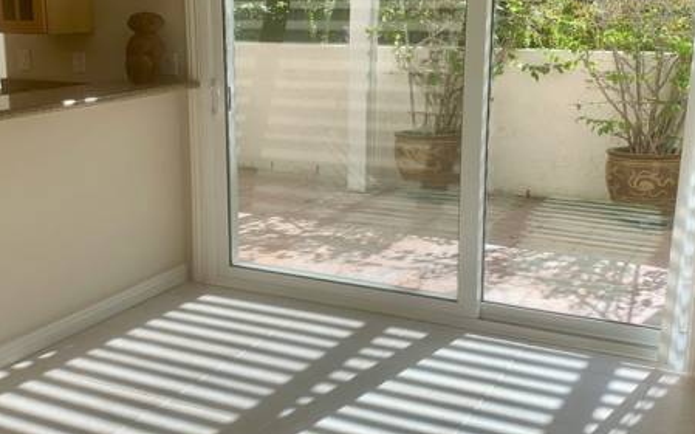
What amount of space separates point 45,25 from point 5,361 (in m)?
1.65

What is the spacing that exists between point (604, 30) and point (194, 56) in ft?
6.33

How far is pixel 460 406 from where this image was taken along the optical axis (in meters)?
3.12

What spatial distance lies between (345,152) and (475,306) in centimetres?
94

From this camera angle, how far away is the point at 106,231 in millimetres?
3847

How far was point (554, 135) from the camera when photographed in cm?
359

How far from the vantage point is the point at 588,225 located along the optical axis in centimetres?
372

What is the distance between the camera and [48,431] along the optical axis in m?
2.88

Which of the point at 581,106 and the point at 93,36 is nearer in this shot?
the point at 581,106

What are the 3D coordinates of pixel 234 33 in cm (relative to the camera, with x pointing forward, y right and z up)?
(403, -57, 92)

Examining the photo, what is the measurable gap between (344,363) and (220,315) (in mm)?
778

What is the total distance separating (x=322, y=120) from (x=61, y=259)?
139 cm

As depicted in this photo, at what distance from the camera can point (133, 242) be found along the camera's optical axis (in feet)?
13.2

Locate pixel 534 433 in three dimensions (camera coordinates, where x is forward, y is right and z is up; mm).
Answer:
(2958, 641, -741)

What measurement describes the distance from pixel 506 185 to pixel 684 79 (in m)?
0.84

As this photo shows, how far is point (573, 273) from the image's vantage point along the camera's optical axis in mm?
3797

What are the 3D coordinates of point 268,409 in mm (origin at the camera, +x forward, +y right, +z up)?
(3070, -295, -708)

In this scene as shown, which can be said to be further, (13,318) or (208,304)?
(208,304)

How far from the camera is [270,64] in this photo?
4.01 meters

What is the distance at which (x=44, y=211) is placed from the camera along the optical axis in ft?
11.4
